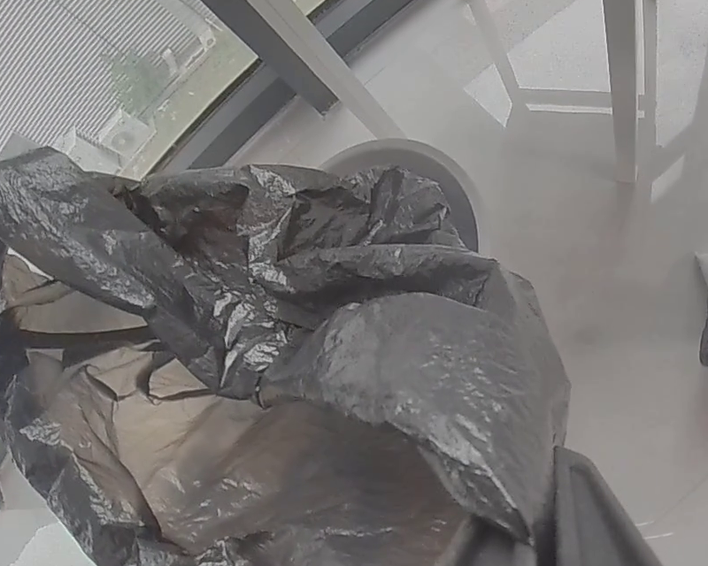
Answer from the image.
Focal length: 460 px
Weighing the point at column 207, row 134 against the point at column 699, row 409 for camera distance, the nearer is the point at column 699, row 409.
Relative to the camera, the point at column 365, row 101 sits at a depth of 577 millimetres.
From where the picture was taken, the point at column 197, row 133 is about 886 millimetres away.
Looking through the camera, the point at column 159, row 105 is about 846 millimetres away.
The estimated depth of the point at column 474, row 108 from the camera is 655 millimetres.
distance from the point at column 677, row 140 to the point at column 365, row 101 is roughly 421 millimetres
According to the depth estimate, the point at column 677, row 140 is 474 millimetres from the camera.
